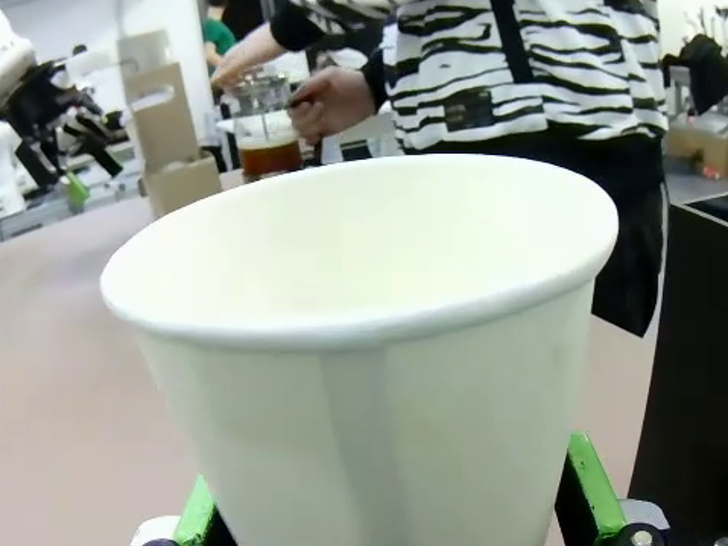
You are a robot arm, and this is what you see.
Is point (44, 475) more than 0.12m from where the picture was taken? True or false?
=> true
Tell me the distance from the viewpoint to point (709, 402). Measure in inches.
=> approximately 5.7in
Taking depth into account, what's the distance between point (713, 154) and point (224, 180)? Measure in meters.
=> approximately 4.284m
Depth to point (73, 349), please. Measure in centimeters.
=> approximately 43.6cm
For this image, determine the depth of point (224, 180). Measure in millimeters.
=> approximately 966mm
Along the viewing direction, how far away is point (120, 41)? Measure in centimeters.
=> approximately 527.0cm
